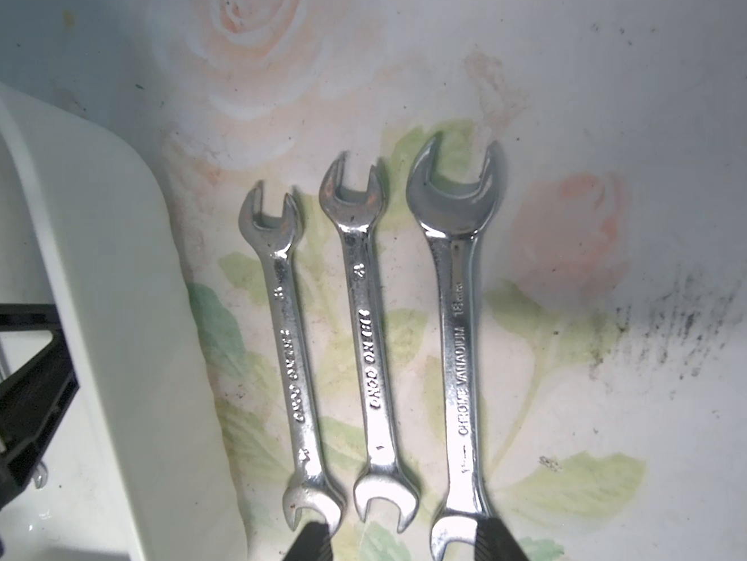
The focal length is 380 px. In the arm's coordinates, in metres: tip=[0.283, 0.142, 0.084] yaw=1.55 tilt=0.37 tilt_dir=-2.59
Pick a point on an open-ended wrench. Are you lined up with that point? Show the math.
Open-ended wrench: pixel (272, 235)
Where the gripper would land: (429, 411)
Offset right in the picture: about -0.070 m
Offset up in the picture: about 0.071 m
Picture right, in the arm's axes = (cos(yaw), sin(yaw)) = (cos(1.55), sin(1.55)) = (0.021, 1.000)
Picture up, in the arm's axes = (-sin(yaw), cos(yaw)) = (-1.000, 0.021)
Move = offset right * picture right + offset up * picture up = -0.070 * (0.021, 1.000) + 0.071 * (-1.000, 0.021) = (-0.072, -0.069) m
Goal = tip + move = (0.283, 0.142) + (-0.072, -0.069) = (0.211, 0.073) m
Distance to move = sqrt((-0.072)^2 + (-0.069)^2) = 0.100 m
Lined up (within 0.02 m)? 0.100 >= 0.02, so no
